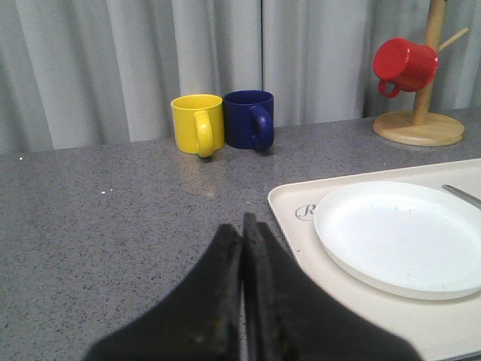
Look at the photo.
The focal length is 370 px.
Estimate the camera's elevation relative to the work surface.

26.0cm

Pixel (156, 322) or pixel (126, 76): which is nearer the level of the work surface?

Pixel (126, 76)

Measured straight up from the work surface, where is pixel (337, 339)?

20.9cm

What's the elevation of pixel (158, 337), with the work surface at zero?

21.0cm

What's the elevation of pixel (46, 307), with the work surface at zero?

0.0cm

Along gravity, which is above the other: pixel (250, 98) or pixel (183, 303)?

Pixel (183, 303)

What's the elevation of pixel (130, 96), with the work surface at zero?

8.6cm

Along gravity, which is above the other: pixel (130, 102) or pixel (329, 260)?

Pixel (130, 102)

